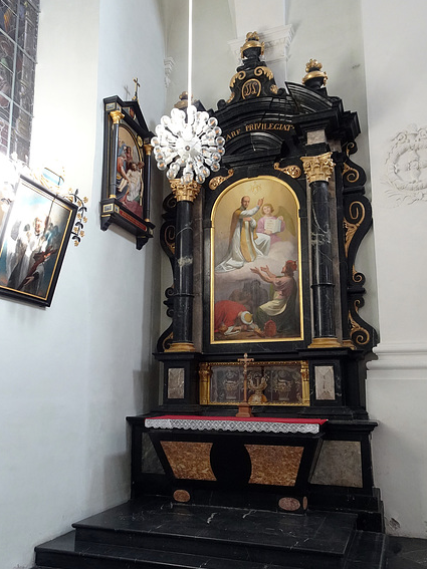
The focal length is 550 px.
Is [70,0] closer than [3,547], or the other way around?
[3,547]

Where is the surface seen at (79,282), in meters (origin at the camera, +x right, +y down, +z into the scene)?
(-1.19, -0.02, 4.91)

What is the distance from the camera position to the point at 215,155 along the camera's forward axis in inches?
152

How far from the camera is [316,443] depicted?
178 inches

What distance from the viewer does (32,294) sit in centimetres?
420

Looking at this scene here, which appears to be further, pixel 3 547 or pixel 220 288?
pixel 220 288

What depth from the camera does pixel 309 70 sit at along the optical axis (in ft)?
19.8

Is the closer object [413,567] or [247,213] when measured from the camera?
[413,567]

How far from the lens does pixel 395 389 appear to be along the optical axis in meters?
5.04

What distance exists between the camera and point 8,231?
3.90m

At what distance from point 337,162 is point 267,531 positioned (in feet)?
12.6

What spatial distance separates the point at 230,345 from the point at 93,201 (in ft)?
6.81

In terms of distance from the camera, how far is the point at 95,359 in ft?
16.5

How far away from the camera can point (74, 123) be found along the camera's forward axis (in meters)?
5.34

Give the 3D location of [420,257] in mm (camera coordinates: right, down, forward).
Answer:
(1953, -255, 5219)

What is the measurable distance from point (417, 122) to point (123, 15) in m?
3.31

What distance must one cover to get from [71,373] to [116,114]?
8.38 ft

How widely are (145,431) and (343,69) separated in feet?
15.1

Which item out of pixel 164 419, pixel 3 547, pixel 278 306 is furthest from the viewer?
pixel 278 306

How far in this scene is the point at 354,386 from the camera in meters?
5.42

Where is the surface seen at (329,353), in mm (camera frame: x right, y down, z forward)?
(1103, 662, 5254)

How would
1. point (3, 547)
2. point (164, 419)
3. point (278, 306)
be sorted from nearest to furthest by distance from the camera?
1. point (3, 547)
2. point (164, 419)
3. point (278, 306)

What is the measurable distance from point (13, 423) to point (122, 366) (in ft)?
5.36
